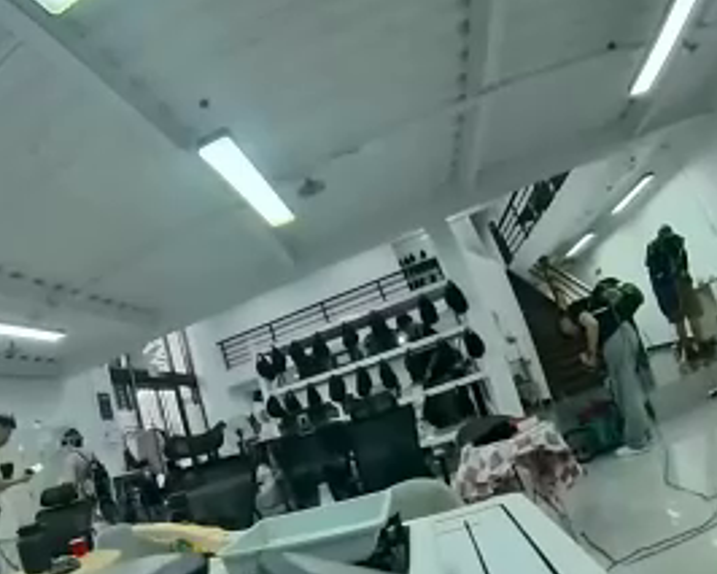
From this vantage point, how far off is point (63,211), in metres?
2.22 m.

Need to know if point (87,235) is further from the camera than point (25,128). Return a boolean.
True

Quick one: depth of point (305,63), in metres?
2.19 m.

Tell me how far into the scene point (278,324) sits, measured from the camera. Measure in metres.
4.73 m.

